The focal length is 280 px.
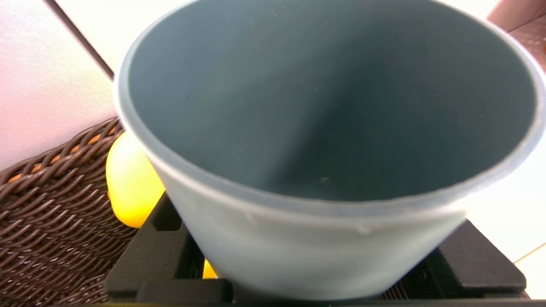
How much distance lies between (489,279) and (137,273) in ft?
0.25

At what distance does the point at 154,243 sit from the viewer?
0.223 feet

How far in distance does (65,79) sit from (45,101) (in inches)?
0.79

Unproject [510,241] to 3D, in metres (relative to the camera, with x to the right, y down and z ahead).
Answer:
(0.159, 0.059, 0.180)

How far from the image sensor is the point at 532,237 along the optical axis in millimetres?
180

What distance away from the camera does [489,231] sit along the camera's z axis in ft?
0.61

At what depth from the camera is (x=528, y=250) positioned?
0.579ft

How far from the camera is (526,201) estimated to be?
0.625ft

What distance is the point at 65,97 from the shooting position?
0.17 metres

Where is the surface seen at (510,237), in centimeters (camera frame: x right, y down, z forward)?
(16.0, 5.7, 18.1)

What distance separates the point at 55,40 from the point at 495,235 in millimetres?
292

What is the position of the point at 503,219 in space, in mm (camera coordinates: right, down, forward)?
(160, 47, 187)

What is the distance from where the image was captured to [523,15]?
25.6 centimetres

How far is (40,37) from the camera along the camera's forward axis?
14.1 centimetres

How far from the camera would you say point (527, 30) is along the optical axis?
268 millimetres

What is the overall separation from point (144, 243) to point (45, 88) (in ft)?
0.49

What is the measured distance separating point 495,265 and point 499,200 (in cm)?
17.4
